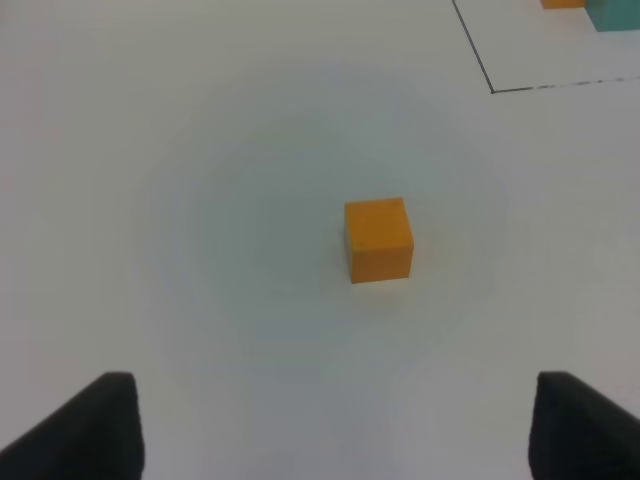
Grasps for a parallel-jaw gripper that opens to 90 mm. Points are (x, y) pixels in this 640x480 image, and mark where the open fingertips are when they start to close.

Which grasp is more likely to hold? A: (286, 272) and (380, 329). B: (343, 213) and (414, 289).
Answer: B

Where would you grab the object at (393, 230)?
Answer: [[330, 254], [420, 245]]

